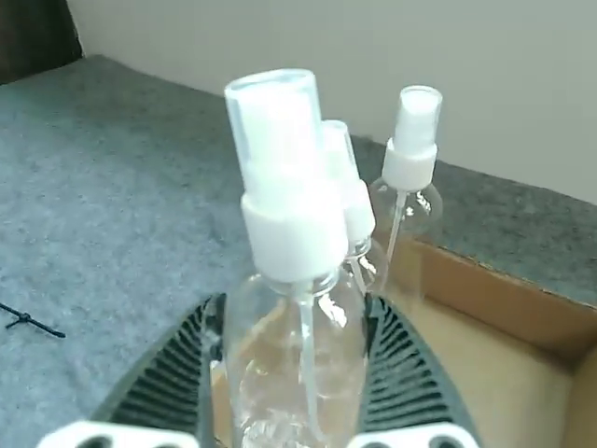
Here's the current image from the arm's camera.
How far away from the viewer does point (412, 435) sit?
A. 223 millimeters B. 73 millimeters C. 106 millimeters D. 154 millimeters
B.
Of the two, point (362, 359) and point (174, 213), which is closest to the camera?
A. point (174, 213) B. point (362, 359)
B.
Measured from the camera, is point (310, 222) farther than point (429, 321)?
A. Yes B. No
B.
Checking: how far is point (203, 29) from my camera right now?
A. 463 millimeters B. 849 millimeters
A.
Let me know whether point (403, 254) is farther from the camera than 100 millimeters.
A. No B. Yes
B.
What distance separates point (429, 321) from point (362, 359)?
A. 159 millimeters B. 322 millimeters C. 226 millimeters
A.
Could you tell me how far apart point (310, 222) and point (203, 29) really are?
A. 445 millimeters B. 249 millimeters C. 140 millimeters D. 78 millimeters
A.
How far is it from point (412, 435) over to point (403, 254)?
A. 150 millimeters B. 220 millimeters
A.
